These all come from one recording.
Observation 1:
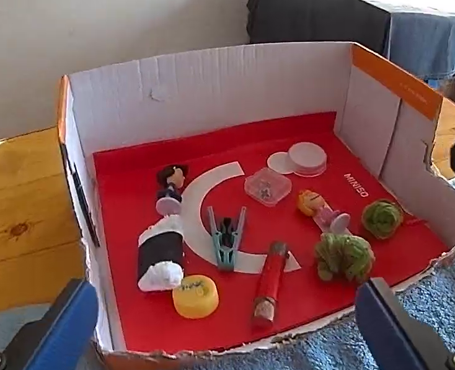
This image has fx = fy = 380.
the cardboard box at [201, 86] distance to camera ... 13.1 inches.
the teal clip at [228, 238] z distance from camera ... 11.2 inches.
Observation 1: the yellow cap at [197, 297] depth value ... 9.2 inches.
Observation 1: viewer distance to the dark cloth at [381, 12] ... 30.7 inches.
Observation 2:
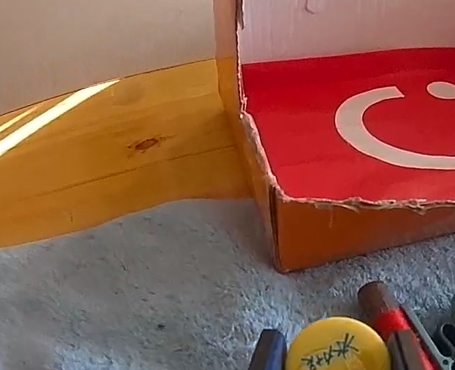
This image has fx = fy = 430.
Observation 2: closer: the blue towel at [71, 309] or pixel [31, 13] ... The blue towel at [71, 309].
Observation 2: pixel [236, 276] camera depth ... 7.8 inches.
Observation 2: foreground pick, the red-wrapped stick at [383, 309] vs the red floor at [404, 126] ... The red-wrapped stick.
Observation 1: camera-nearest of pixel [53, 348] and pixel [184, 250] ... Pixel [53, 348].
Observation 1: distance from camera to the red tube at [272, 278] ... 9.7 inches.
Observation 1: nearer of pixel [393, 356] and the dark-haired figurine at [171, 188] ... Pixel [393, 356].
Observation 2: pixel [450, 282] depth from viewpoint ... 6.9 inches.
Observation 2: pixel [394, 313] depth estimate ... 6.1 inches.
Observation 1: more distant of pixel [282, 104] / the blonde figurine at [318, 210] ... Pixel [282, 104].
